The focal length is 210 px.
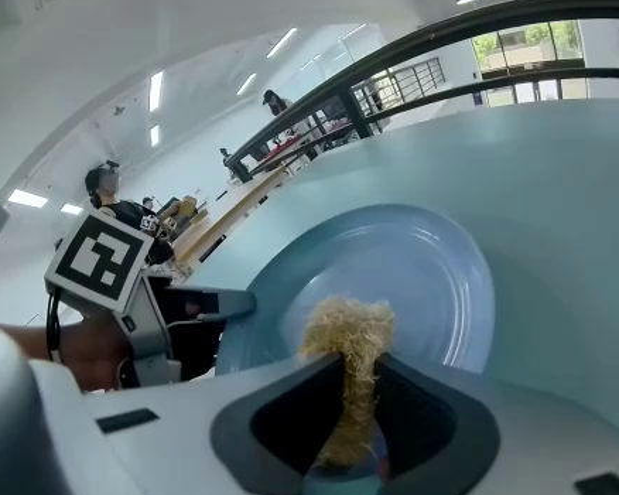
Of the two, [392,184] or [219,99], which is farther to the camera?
[219,99]

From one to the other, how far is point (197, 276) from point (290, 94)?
247.61 inches

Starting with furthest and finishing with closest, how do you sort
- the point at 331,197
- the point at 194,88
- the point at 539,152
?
the point at 194,88 → the point at 331,197 → the point at 539,152

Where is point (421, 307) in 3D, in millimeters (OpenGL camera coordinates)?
(83, -46, -139)

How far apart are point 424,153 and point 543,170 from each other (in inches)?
8.78

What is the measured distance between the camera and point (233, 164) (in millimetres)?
1911

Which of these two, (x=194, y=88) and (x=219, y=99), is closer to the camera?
(x=194, y=88)

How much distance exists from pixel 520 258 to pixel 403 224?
0.113 metres

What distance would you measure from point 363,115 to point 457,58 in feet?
19.814

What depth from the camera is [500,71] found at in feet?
9.648

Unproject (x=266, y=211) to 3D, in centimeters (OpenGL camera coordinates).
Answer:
(-12.9, 10.6, -62.9)

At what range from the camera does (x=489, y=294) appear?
0.094 m

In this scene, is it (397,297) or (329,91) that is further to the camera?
(329,91)

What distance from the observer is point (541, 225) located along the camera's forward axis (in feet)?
0.367

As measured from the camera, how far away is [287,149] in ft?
7.924

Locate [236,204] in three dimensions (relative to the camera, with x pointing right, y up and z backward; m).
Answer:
(-0.409, 0.236, -1.173)

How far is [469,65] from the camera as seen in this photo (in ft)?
10.812

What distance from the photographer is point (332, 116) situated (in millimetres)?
3082

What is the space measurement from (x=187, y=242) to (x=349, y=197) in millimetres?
1177

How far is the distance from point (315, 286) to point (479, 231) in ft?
0.592

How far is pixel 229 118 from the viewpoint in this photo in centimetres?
535.2

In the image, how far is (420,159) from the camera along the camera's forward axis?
1.086 feet

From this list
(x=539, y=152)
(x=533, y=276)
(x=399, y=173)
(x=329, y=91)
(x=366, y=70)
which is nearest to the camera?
(x=533, y=276)
